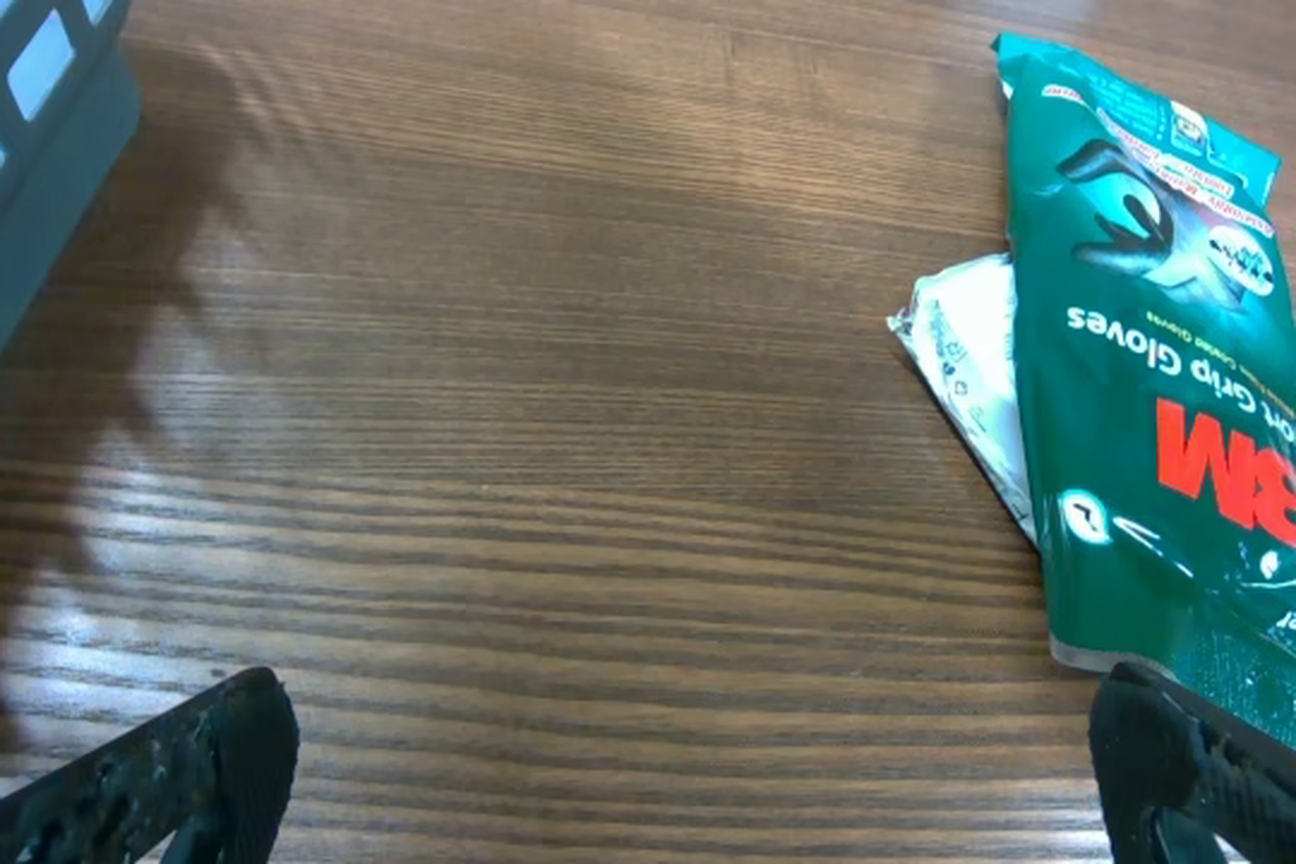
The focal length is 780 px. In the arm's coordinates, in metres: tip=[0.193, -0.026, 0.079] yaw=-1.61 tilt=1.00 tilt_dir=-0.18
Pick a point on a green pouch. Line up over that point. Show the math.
Green pouch: pixel (1220, 577)
Spot straight below the gripper: (600, 789)
Error right in the picture ~ 0.155 m
Error up in the picture ~ 0.051 m
Picture right, in the arm's axes = (cos(yaw), sin(yaw)) = (cos(-1.61), sin(-1.61)) = (-0.039, -0.999)
Picture up, in the arm's axes = (-sin(yaw), cos(yaw)) = (0.999, -0.039)
Move = error right * picture right + error up * picture up = 0.155 * (-0.039, -0.999) + 0.051 * (0.999, -0.039) = (0.045, -0.157) m
New position = tip + move = (0.193, -0.026) + (0.045, -0.157) = (0.238, -0.183) m
Distance to move = sqrt(0.045**2 + (-0.157)**2) = 0.163 m
Lined up to begin with (within 0.02 m)? 0.163 >= 0.02, so no
